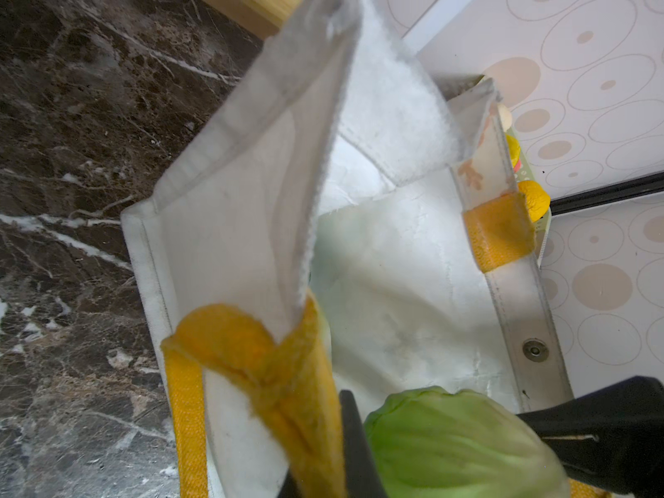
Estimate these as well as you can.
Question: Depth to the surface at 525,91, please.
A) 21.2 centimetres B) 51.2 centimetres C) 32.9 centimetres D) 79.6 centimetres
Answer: B) 51.2 centimetres

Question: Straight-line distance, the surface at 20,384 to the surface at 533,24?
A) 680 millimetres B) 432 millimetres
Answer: A) 680 millimetres

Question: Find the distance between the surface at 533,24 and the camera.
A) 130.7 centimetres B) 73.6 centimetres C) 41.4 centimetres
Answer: C) 41.4 centimetres

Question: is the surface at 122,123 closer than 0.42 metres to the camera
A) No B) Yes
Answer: B) Yes

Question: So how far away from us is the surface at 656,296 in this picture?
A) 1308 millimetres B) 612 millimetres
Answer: B) 612 millimetres

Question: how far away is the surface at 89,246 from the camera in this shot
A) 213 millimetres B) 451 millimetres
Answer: A) 213 millimetres

